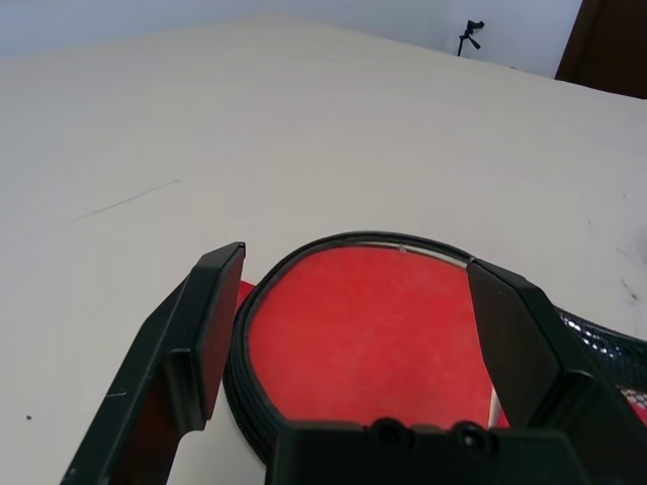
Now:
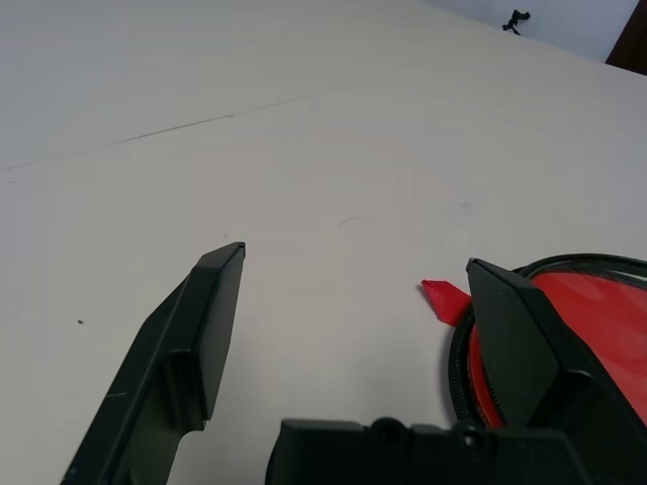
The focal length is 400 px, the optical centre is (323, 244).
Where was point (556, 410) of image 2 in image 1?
on the gripper
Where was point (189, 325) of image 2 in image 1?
on the gripper
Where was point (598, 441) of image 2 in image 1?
on the gripper
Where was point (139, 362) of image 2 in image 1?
on the gripper
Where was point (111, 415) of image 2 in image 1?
on the gripper
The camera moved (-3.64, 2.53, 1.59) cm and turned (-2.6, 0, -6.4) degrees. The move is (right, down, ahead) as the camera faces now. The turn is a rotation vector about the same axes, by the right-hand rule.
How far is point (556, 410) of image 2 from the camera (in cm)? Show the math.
In image 1: it moves with the camera, so can't triangulate
Depth by eye ≈ 8.2 cm
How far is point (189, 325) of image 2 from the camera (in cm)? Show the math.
In image 1: it moves with the camera, so can't triangulate
Depth by eye ≈ 8.2 cm
